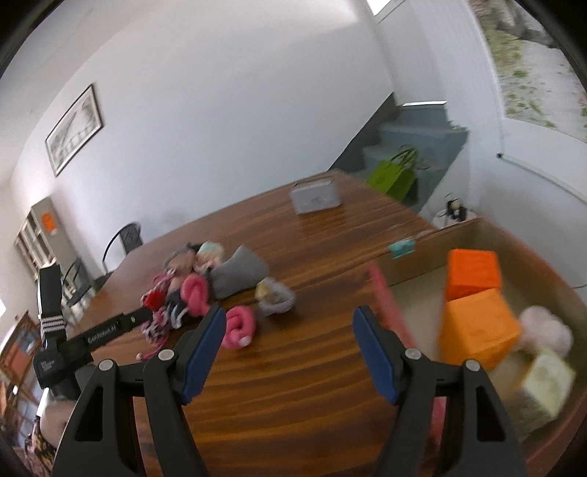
Find the depth of the point at x=478, y=247. Report lengths in cm. Leave out the unit.
=> 22.2
Can the camera see the box right now? (yes/no)
=> Yes
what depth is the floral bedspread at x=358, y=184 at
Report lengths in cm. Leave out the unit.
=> Floral bedspread not visible
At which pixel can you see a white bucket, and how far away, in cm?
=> White bucket not visible
